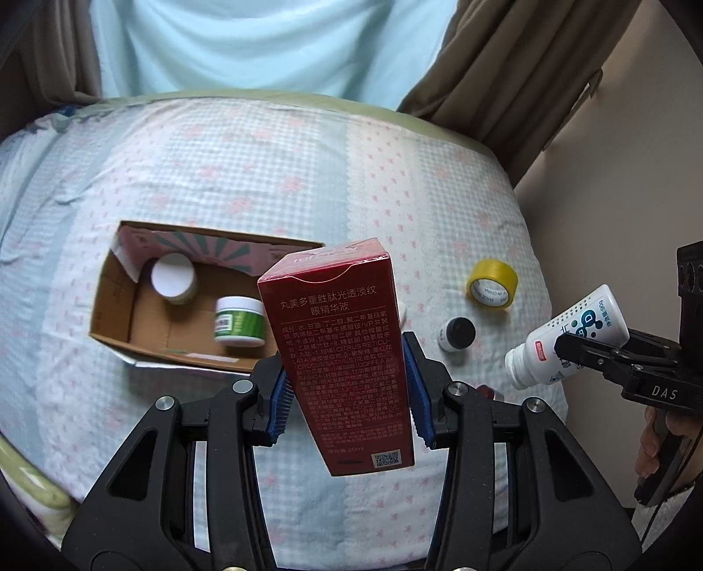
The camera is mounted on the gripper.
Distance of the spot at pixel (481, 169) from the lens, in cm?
65.1 centimetres

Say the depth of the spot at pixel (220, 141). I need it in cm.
49.0 centimetres

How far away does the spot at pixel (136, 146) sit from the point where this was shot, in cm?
43.5 centimetres

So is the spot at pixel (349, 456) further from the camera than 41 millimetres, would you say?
Yep

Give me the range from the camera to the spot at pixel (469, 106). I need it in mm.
646 millimetres

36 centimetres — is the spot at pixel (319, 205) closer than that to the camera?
Nope

